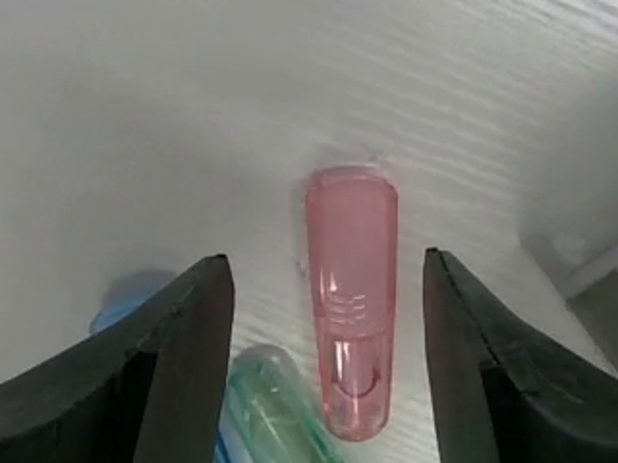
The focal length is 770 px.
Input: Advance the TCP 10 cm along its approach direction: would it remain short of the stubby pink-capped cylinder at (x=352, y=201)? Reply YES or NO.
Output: NO
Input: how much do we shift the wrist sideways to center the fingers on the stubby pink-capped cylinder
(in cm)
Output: 0.5 to the right
